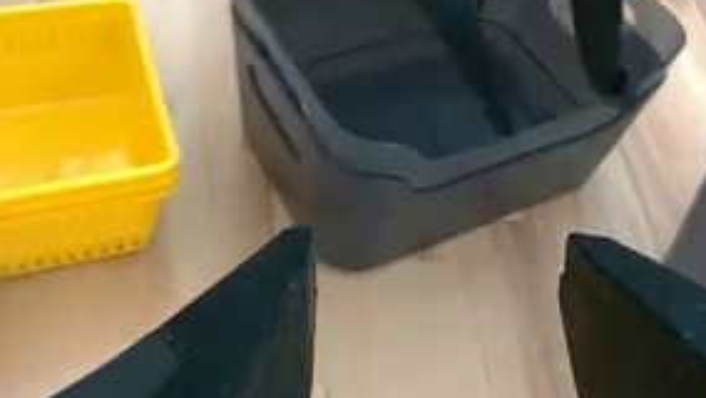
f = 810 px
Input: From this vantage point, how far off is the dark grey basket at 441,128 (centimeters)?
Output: 46.4
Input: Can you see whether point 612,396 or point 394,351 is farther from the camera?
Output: point 394,351
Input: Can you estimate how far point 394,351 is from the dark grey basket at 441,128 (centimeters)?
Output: 14.6
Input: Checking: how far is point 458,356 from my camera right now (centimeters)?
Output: 37.6
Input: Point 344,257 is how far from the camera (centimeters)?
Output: 38.4
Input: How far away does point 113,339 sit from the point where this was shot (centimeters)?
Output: 35.7
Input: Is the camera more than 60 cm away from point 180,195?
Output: No
